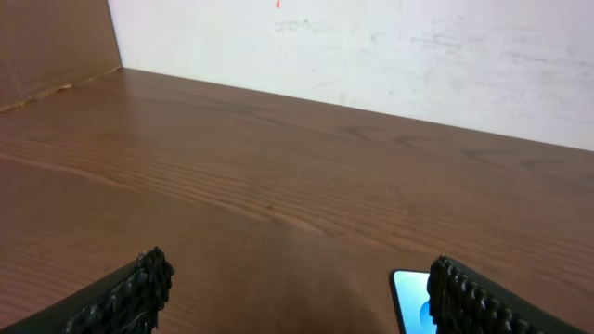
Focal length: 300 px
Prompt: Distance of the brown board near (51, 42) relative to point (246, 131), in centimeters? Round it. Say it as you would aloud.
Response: Thirty-eight centimetres

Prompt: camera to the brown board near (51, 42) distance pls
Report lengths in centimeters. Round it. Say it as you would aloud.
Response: Fifty-one centimetres

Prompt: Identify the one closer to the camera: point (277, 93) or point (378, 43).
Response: Point (378, 43)

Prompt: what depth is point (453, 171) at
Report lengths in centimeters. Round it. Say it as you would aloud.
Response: Forty-four centimetres

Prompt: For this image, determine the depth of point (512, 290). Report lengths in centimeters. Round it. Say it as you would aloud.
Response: Twenty-eight centimetres

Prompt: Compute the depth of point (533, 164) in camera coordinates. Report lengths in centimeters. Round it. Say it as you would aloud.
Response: Forty-eight centimetres

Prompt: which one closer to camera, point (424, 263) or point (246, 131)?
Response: Point (424, 263)

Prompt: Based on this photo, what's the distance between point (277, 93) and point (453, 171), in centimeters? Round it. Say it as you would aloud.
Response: Thirty-six centimetres

